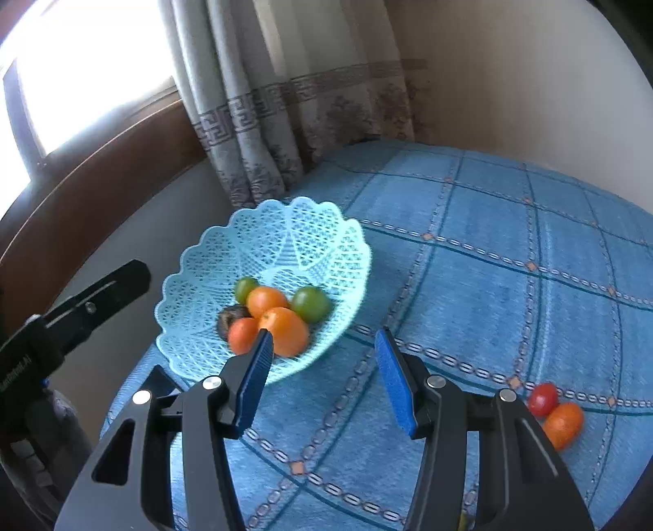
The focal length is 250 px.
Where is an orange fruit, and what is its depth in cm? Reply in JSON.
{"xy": [286, 327], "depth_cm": 18.6}
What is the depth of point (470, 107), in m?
0.730
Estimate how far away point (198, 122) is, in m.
0.269
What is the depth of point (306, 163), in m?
0.442
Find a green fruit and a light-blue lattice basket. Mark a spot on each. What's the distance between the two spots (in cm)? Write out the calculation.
Green fruit: at (311, 303), depth ≈ 21.0 cm
Light-blue lattice basket: at (298, 244), depth ≈ 28.5 cm
Difference across the image ≈ 6.0 cm
Depth difference = 28.5 - 21.0 = 7.5 cm
Straight-line distance = sqrt(difference across the image^2 + depth difference^2) = sqrt(6.0^2 + 7.5^2) = 9.6 cm
